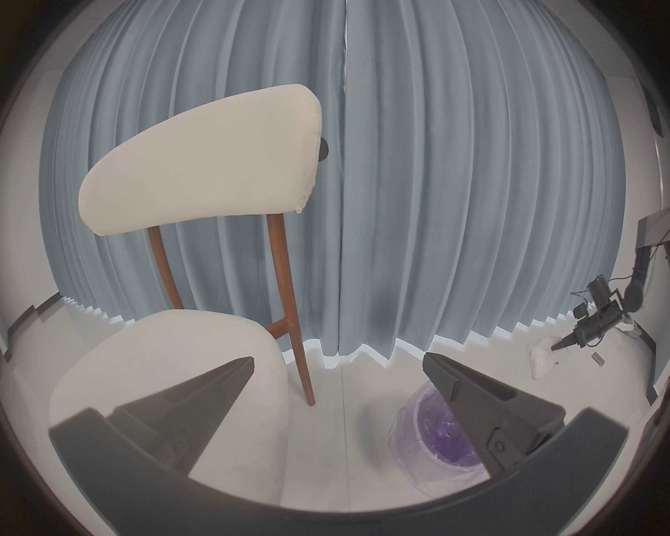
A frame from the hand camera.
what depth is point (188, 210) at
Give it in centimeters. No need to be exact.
About 25 cm from the camera.
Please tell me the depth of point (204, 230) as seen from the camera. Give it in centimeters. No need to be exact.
56 cm, roughly.
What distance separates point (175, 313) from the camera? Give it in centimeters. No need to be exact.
Around 28 cm.
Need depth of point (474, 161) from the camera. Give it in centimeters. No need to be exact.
That's 49 cm.
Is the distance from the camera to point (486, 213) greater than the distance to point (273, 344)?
Yes.
